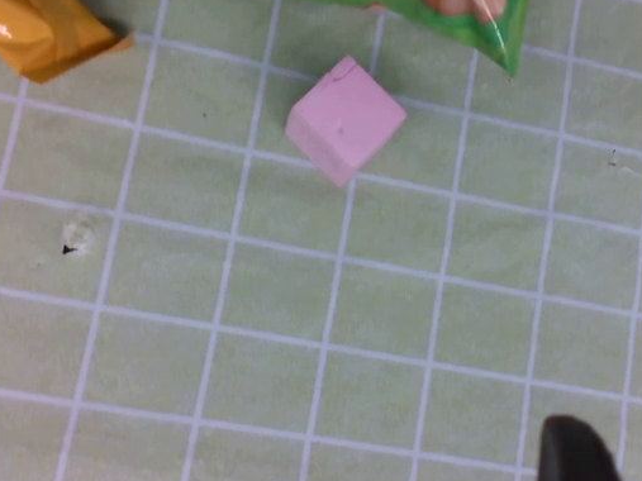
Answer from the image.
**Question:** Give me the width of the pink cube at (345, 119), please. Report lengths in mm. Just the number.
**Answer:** 44

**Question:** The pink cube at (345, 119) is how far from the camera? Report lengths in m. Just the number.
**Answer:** 0.314

